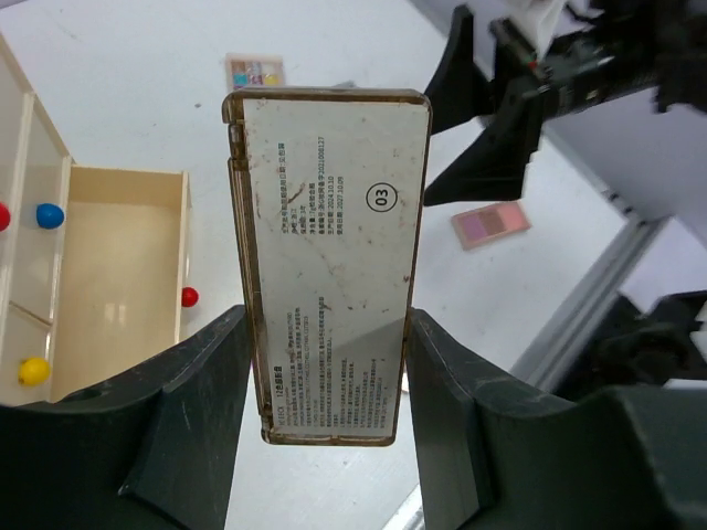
the surface at x=415, y=173 observed depth (cm):
11
the surface at x=280, y=176 depth from viewpoint (cm):
11
distance from camera to the surface at x=354, y=96 (cm):
10
camera depth of the surface at x=72, y=21 (cm):
51
the surface at x=660, y=232 minus the surface at x=637, y=399 depth (cm):
61
Euclidean distance the surface at x=280, y=176 to the surface at x=415, y=173 (cm):
3
